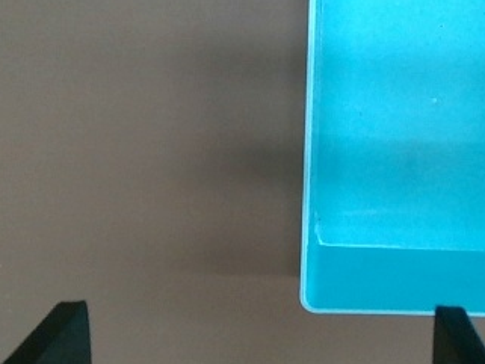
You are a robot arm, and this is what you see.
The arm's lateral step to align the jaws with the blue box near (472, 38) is 163 millimetres right.
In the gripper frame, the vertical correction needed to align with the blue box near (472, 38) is 80 millimetres up.
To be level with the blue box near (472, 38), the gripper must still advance 371 millimetres.
